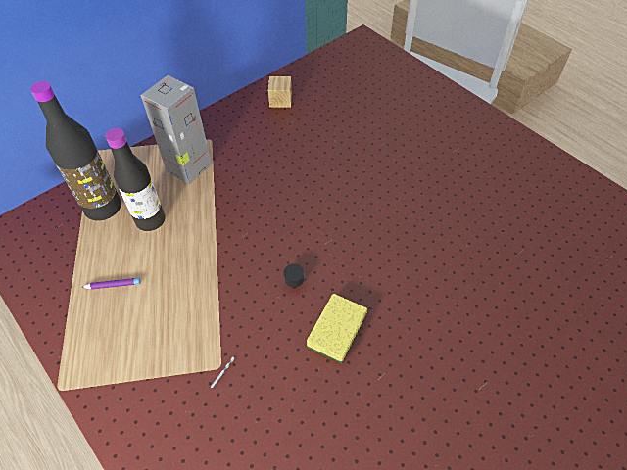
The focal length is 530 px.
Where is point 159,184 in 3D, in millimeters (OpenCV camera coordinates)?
(-327, -107, 1130)

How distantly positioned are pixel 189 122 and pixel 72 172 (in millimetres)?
231

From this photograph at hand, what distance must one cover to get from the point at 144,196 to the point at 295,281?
1.046 ft

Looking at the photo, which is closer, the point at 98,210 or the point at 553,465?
the point at 553,465

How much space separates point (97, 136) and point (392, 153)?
80.8 cm

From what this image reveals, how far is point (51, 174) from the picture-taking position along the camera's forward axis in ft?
4.671

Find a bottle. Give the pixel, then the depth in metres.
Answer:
[135, 183], 0.948 metres

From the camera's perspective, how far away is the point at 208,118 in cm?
124.9

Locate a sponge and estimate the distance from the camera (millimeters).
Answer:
(337,328), 904 millimeters

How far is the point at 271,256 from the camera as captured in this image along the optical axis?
3.353 ft

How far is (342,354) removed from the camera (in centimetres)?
87.6

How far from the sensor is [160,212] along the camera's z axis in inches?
41.18

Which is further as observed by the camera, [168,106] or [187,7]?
[187,7]

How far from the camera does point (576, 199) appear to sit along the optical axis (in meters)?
1.099

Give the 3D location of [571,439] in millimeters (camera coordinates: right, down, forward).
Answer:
(399, 316, 818)

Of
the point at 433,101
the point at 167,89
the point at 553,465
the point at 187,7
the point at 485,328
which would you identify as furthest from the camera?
the point at 187,7

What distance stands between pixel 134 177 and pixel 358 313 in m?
0.460

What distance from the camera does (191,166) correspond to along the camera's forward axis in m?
1.105

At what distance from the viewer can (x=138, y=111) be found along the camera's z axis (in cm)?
148.2

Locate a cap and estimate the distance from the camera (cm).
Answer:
(293, 275), 96.9 cm

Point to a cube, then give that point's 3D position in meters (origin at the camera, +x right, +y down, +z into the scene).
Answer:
(280, 91), at (-0.076, -0.332, 1.234)
